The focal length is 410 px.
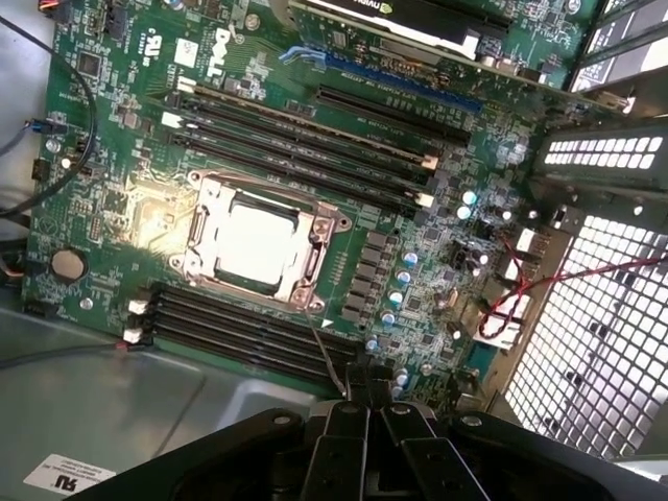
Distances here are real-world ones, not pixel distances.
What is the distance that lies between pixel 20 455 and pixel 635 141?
0.285 metres

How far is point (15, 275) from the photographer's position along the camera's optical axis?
0.244m

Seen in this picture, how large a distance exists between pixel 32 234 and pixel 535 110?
303 mm

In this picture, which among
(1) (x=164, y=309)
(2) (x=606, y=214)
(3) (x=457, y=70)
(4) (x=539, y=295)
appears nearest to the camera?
(3) (x=457, y=70)

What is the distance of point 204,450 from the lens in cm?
8.6

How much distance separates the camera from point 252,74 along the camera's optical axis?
0.233 metres

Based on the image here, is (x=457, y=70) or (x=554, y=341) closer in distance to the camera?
(x=457, y=70)

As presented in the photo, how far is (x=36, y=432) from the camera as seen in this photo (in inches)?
7.40

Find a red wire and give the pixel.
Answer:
(585, 273)

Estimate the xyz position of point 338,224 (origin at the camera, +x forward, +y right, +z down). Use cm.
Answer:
(25.1, 0.3, -1.8)

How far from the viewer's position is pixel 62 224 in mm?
259

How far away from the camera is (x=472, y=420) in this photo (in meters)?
0.102

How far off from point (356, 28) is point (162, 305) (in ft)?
0.651

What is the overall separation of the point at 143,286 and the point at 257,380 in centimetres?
9.8

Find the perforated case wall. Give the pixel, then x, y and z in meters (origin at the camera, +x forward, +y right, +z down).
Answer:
(595,334), at (0.179, 0.115, 0.035)

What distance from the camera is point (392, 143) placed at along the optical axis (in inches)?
9.36

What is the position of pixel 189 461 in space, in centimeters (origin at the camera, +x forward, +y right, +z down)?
(8.1, -2.9, 4.1)

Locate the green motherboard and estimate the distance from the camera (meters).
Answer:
[438, 251], 0.254 meters

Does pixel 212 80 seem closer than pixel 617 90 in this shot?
No

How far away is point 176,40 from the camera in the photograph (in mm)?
230

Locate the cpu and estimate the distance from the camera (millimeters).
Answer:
(255, 243), 248 millimeters
